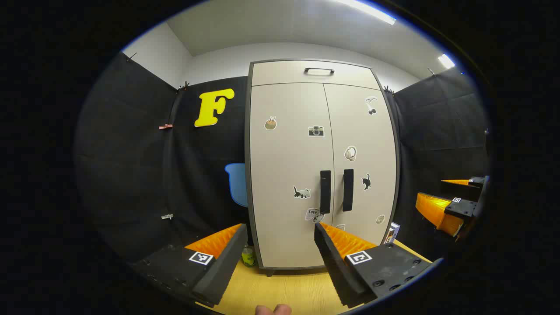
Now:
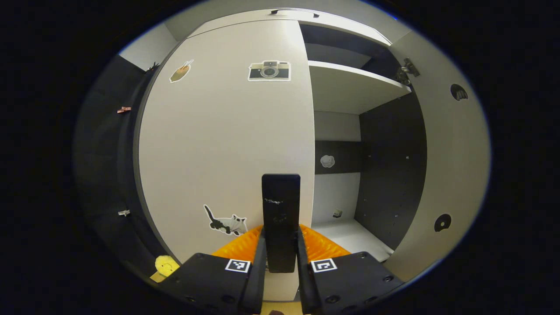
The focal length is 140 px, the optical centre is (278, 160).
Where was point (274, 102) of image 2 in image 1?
[317, 145]
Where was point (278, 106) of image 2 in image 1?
[319, 146]
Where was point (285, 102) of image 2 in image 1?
[321, 145]
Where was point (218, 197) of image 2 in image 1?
[299, 180]
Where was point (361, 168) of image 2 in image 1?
hidden
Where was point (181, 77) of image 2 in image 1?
[273, 128]
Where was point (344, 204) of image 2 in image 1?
hidden
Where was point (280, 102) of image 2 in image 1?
[319, 145]
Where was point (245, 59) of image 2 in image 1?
[303, 123]
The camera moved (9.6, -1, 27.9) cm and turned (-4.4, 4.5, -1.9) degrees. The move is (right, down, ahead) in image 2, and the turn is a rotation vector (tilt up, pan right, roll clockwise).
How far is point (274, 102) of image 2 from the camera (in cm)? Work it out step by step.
Match in image 1: (317, 145)
Lens distortion: too large to triangulate
Depth by eye ≈ 13.9 cm
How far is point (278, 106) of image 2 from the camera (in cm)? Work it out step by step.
Match in image 1: (319, 146)
Lens distortion: too large to triangulate
Depth by eye ≈ 14.0 cm
